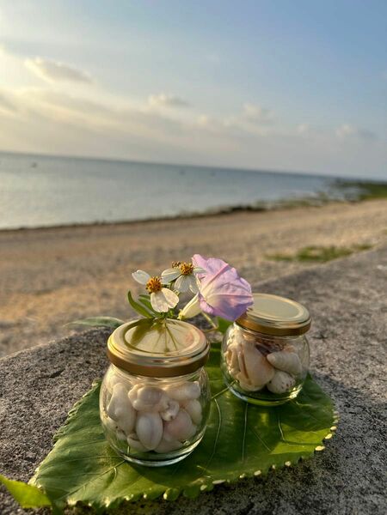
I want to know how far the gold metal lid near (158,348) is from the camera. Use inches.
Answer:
11
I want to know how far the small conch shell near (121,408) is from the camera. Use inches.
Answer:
11
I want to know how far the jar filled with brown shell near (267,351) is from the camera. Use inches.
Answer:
13
